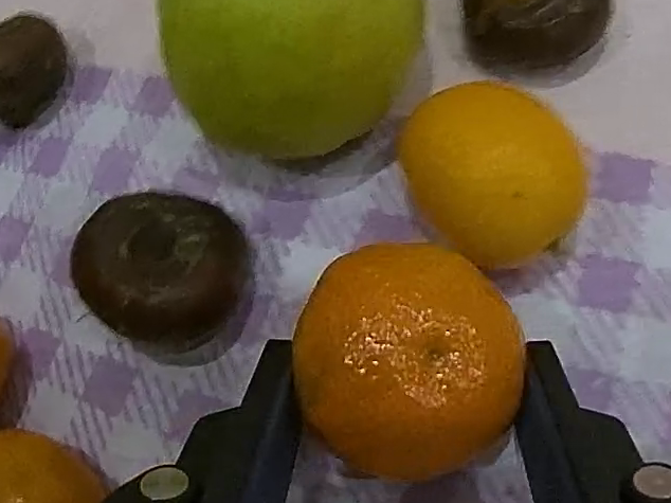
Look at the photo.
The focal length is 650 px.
Seen from the camera, the dark brown fruit at (160,265) lies at a depth of 13 centimetres.
The little orange at (407,345) has a width of 4 centimetres.
The estimated distance from the dark brown fruit at (160,265) to the little orange at (407,345) is 6 centimetres.
